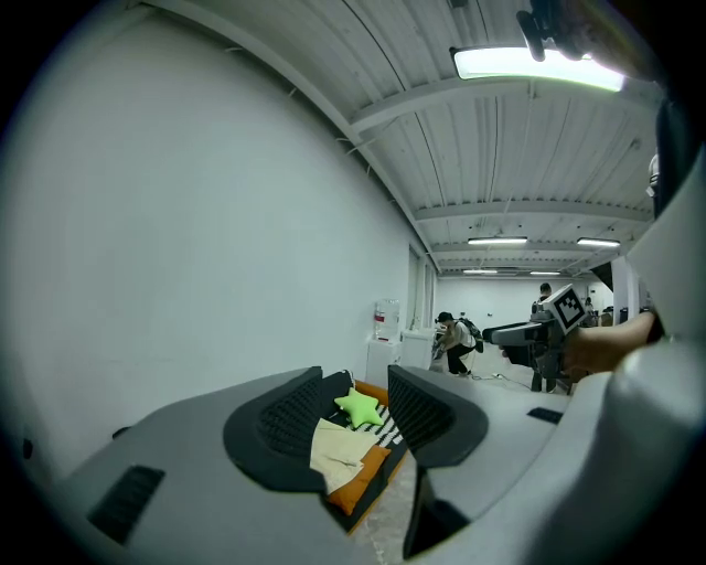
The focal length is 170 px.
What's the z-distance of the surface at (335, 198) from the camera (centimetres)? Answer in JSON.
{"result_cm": 131.2}

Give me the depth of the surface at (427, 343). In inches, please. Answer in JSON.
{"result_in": 95.7}

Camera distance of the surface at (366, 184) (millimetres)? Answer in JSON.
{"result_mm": 1736}

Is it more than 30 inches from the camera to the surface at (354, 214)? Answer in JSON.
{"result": true}

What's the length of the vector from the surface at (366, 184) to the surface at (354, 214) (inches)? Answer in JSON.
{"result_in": 20.9}

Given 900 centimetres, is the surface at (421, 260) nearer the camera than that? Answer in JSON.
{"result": true}

